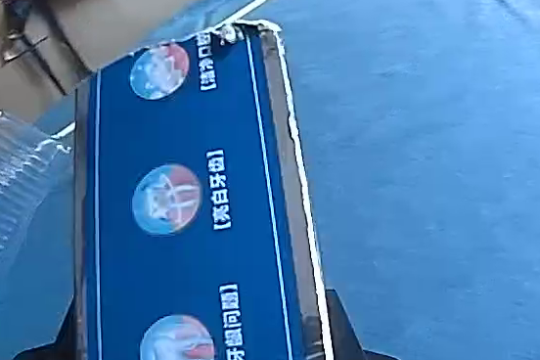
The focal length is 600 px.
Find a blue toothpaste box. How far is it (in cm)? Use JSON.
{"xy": [203, 358], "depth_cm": 9.2}
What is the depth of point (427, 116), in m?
0.48
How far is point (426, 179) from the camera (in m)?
0.42
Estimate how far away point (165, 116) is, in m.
0.11
